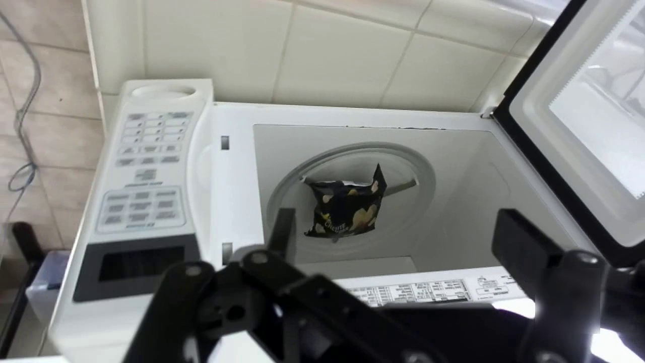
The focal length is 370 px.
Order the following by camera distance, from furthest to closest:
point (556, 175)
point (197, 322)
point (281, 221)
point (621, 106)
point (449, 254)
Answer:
point (449, 254) > point (556, 175) > point (621, 106) > point (281, 221) > point (197, 322)

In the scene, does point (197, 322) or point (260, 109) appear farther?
point (260, 109)

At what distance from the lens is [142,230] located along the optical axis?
288 mm

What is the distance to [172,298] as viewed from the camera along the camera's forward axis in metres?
0.096

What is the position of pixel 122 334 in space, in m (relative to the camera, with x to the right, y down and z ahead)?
(-0.132, 0.098, 0.241)

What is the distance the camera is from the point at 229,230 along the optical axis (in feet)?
1.127

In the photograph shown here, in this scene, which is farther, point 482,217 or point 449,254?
point 449,254

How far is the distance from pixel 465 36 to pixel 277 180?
31.7cm

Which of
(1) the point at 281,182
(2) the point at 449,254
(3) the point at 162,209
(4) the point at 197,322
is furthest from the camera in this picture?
(2) the point at 449,254

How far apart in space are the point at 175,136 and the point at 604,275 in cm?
35.2

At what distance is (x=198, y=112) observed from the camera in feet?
1.297

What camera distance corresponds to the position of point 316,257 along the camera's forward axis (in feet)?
2.343

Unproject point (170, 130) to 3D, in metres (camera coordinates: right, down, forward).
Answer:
(-0.155, -0.053, 0.370)

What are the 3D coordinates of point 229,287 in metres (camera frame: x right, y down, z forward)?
(-0.029, 0.031, 0.110)

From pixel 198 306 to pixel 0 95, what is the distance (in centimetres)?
80.4

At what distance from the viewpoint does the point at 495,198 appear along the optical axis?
0.537 m

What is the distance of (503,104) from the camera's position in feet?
1.770

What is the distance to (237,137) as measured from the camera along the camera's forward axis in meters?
0.432

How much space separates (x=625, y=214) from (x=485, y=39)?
26.6cm

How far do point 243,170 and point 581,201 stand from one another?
0.385 m

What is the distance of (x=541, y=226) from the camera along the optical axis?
0.461 m

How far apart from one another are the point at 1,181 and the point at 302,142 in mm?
734
